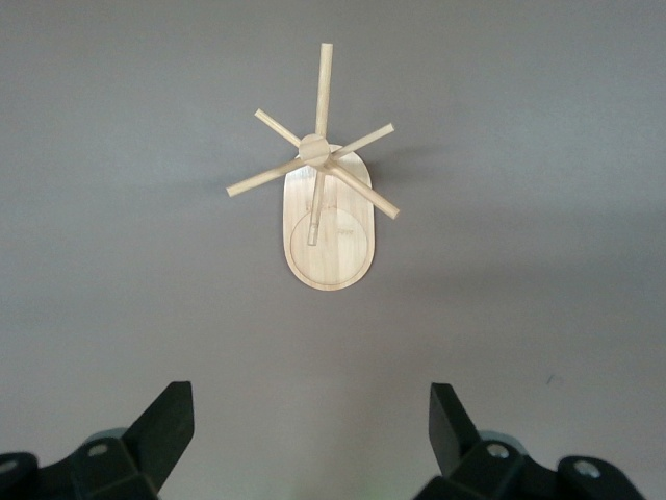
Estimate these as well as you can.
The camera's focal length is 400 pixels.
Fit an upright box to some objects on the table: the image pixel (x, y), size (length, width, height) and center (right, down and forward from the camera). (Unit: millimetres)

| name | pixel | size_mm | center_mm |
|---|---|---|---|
| wooden mug rack | [329, 201] | [223, 216, 284] | [-3, -45, 468] |

